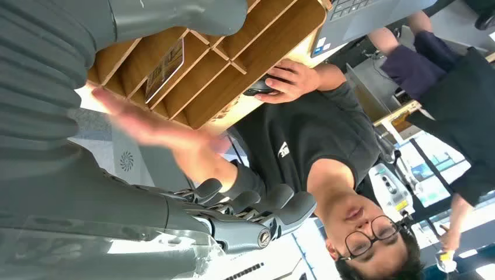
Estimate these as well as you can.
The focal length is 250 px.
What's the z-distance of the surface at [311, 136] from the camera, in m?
0.613 m

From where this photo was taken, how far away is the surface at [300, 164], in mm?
605 mm

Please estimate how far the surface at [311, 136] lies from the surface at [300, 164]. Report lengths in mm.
74 mm

